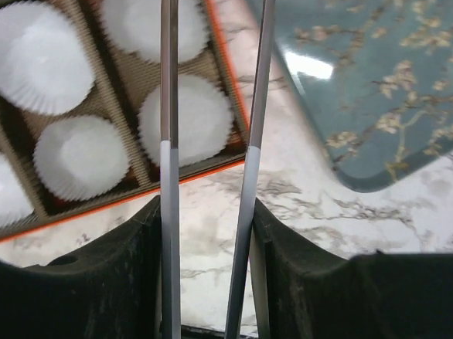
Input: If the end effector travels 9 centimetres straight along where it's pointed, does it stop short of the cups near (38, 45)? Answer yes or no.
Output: Yes.
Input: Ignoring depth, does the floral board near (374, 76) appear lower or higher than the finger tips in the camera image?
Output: In the camera image, the floral board near (374, 76) appears higher than the finger tips.
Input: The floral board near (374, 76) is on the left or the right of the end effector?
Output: Right.
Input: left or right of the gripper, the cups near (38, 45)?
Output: The cups near (38, 45)? left.
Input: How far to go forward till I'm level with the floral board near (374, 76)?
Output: 18.2 centimetres forward.
